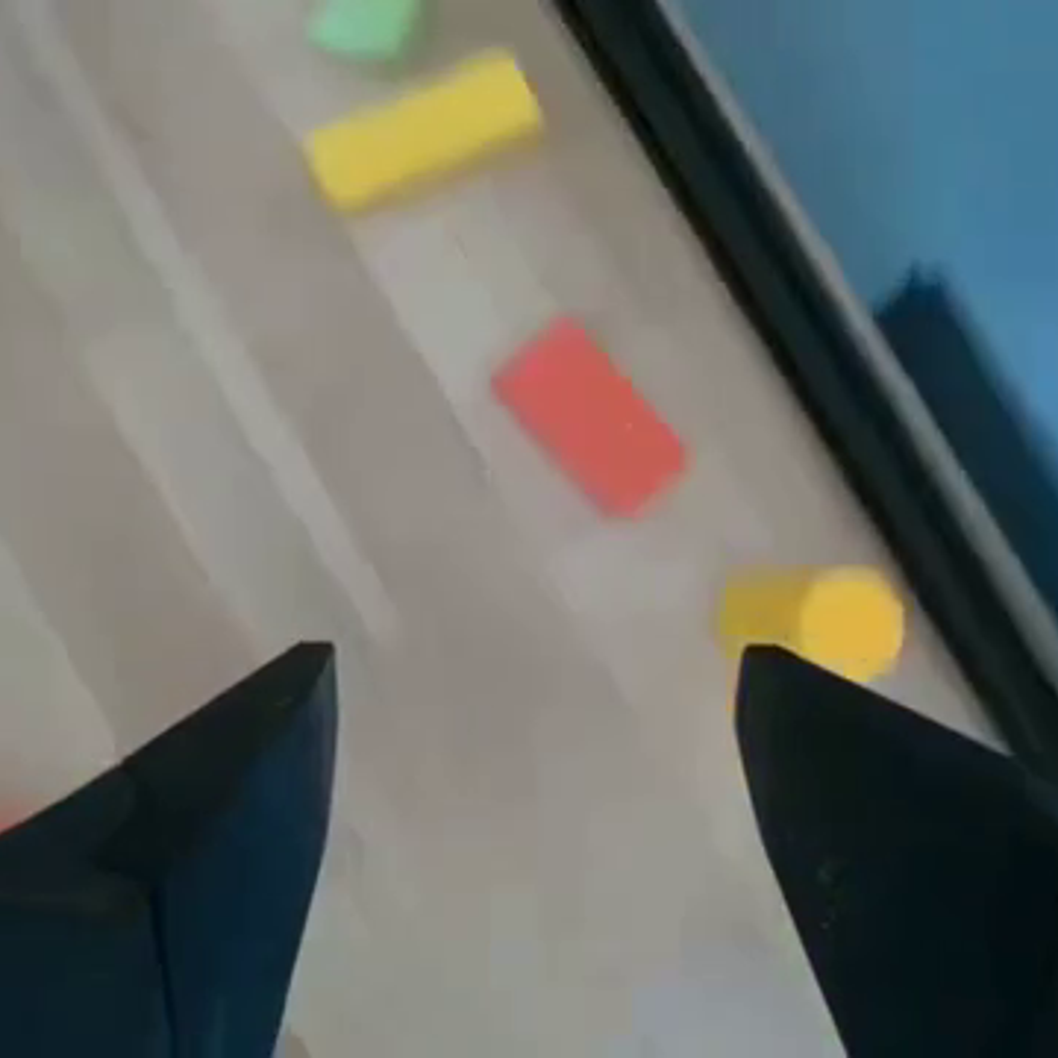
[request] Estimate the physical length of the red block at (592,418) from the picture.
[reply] 6.3 cm.
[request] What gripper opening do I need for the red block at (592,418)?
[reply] 3.3 cm.
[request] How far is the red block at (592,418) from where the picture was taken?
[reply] 29.6 cm.
